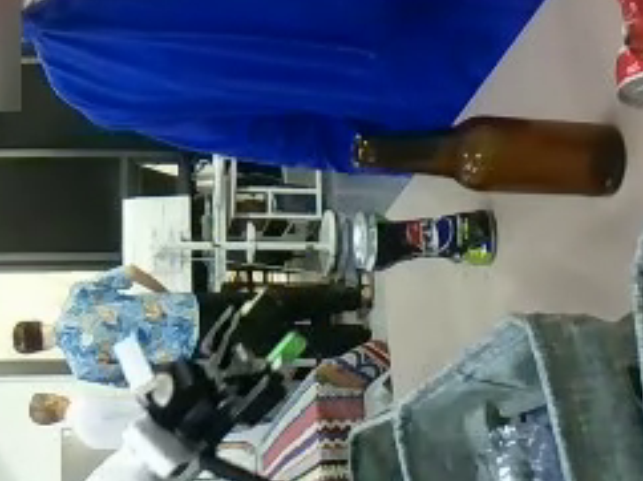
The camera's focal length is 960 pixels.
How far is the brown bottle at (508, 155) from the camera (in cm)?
68.7
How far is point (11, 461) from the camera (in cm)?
592.4
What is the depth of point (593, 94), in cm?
70.4
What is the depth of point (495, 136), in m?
0.634
